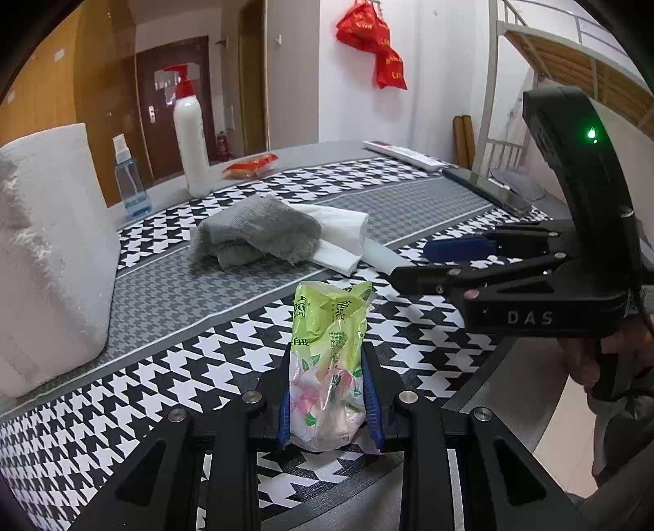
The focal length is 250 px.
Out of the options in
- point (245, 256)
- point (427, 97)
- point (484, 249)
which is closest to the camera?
point (484, 249)

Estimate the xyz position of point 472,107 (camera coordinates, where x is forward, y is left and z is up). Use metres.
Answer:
(1.617, -1.329, 1.633)

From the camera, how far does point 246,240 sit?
0.170 m

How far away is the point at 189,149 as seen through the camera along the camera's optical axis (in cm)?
25.3

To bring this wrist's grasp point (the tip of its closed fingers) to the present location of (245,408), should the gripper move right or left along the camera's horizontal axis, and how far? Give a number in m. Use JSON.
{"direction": "left", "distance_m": 0.027}

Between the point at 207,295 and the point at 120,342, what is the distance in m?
0.081

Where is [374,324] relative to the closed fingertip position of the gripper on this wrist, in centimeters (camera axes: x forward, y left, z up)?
(2.4, -2.8, 1.0)

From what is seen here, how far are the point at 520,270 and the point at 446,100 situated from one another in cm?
219.8

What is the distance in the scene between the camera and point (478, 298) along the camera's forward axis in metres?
0.090

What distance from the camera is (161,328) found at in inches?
5.78

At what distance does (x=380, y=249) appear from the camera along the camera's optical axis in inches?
7.64

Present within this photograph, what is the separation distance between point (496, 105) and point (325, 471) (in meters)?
2.563

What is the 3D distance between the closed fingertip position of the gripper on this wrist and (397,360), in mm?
41

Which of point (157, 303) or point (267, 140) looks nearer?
point (157, 303)

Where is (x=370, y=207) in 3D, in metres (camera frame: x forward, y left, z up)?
(0.269, -0.046, 0.085)

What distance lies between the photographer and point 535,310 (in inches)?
2.86

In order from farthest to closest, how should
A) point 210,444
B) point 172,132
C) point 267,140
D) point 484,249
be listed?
point 172,132
point 267,140
point 484,249
point 210,444

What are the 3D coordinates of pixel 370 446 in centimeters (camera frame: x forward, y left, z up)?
(10.0, -2.0, -7.7)

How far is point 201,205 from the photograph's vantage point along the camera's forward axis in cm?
28.6

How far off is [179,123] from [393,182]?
30.6cm

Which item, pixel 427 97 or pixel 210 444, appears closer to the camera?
pixel 210 444

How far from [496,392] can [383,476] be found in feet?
0.269

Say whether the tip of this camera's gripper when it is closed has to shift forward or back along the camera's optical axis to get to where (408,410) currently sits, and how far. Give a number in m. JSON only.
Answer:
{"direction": "back", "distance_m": 0.059}

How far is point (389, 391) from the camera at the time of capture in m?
0.084

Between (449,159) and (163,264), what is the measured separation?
2402 mm

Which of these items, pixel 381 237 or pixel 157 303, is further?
pixel 381 237

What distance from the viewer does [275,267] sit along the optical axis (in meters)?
0.194
